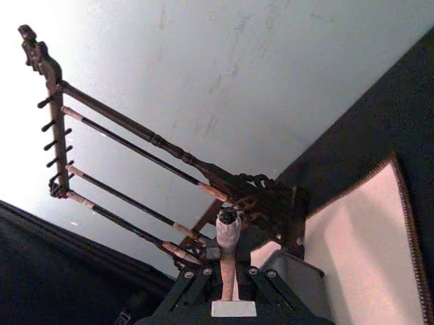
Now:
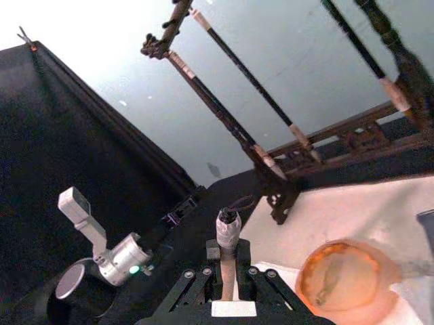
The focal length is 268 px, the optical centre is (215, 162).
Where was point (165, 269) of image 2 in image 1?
out of view
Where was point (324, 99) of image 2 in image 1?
hidden
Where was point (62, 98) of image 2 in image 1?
[14, 238]
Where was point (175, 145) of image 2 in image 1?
[133, 246]
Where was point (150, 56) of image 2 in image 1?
[59, 197]
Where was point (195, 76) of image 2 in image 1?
[94, 206]
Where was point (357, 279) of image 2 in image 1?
out of view
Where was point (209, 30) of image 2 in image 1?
[83, 175]
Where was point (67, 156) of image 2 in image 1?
[27, 295]
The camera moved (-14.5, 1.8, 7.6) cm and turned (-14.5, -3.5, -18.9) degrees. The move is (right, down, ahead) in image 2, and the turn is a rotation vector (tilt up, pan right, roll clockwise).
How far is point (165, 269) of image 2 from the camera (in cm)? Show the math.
Match in image 1: out of view, so can't triangulate
Estimated depth: about 69.2 cm
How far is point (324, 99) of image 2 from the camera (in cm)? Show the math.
Match in image 1: hidden, so can't triangulate
Estimated depth: about 49.3 cm
